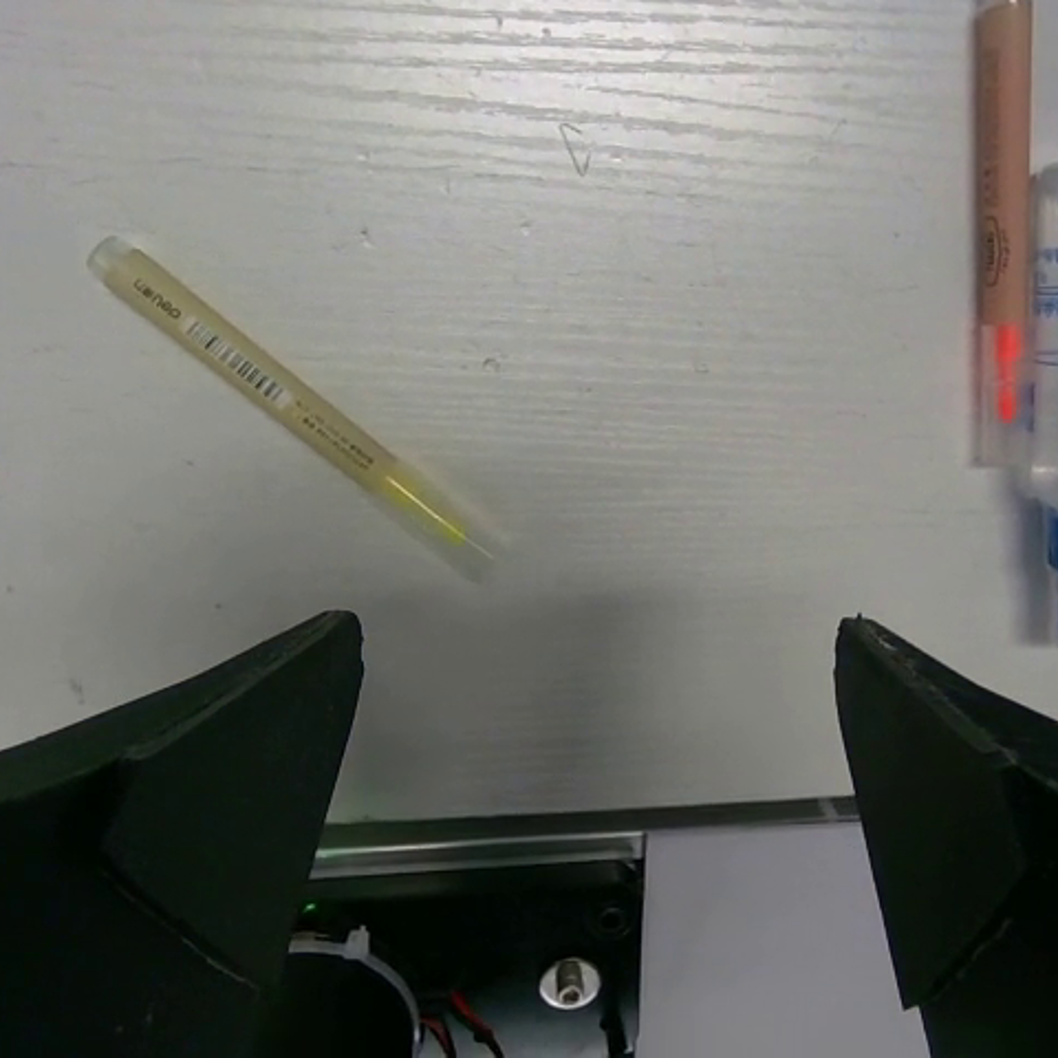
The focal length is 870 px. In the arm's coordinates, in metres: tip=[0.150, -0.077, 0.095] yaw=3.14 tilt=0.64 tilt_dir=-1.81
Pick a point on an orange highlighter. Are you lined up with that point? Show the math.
Orange highlighter: at (1001, 303)
Spot straight below the gripper: (552, 514)
Error right in the image ~ 0.117 m
Error up in the image ~ 0.054 m
Image right, in the arm's axes = (cos(yaw), sin(yaw)) = (cos(3.14), sin(3.14)) = (-1.000, 0.002)
Image up, in the arm's axes = (-sin(yaw), cos(yaw)) = (-0.002, -1.000)
Move = error right * image right + error up * image up = 0.117 * (-1.000, 0.002) + 0.054 * (-0.002, -1.000) = (-0.117, -0.054) m
Target = tip + move = (0.150, -0.077) + (-0.117, -0.054) = (0.033, -0.131) m
Length of the move = sqrt((-0.117)**2 + (-0.054)**2) = 0.129 m
Lined up (within 0.02 m)? 0.129 >= 0.02, so no
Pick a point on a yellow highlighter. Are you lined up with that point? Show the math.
Yellow highlighter: at (128, 274)
Spot straight below the gripper: (552, 514)
Error right in the image ~ -0.095 m
Error up in the image ~ 0.062 m
Image right, in the arm's axes = (cos(yaw), sin(yaw)) = (cos(3.14), sin(3.14)) = (-1.000, 0.002)
Image up, in the arm's axes = (-sin(yaw), cos(yaw)) = (-0.002, -1.000)
Move = error right * image right + error up * image up = -0.095 * (-1.000, 0.002) + 0.062 * (-0.002, -1.000) = (0.095, -0.062) m
Target = tip + move = (0.150, -0.077) + (0.095, -0.062) = (0.245, -0.139) m
Length of the move = sqrt(0.095**2 + (-0.062)**2) = 0.113 m
Lined up (within 0.02 m)? 0.113 >= 0.02, so no
